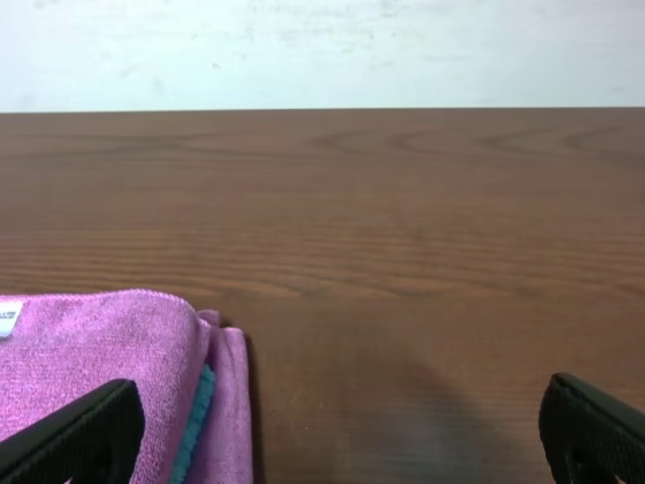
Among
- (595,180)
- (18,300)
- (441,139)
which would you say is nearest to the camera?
(18,300)

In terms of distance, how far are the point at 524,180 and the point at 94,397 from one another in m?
0.447

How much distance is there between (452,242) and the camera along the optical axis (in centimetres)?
37.0

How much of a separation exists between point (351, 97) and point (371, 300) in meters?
0.377

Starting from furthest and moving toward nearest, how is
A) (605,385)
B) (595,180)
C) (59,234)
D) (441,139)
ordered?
(441,139) > (595,180) > (59,234) > (605,385)

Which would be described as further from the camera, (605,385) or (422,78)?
(422,78)

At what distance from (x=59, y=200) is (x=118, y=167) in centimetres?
7.5

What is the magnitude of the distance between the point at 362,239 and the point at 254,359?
0.475ft

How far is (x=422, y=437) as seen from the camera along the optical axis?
0.786ft

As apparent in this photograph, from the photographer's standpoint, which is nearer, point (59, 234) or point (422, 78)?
point (59, 234)

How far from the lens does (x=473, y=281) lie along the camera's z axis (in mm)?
332

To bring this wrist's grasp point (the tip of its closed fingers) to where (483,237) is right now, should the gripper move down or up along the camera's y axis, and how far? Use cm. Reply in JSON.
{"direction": "up", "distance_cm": 3.8}

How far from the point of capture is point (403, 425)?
246mm

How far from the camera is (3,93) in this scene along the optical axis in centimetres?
63.6

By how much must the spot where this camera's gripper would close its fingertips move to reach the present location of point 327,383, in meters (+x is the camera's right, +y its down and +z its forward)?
(0.001, 0.054, 0.174)

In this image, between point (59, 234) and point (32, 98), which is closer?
point (59, 234)

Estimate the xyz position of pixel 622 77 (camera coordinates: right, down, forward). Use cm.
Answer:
(40.4, -22.1, 57.1)

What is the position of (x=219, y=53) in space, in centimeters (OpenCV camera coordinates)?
(-13.8, -25.4, 58.9)

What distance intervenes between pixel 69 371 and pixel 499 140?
0.491 m

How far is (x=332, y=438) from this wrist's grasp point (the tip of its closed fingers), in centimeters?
16.5

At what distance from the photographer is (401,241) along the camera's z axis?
375mm

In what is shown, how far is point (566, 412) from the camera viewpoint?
0.257 ft

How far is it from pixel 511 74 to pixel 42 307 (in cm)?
59.5

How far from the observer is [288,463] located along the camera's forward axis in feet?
0.765

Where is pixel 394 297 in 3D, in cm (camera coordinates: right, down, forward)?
(5.4, 4.1, 32.4)

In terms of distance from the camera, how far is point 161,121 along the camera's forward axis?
0.598 m

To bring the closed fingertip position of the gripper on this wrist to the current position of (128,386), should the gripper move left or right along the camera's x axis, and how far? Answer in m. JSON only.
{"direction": "left", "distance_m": 0.044}
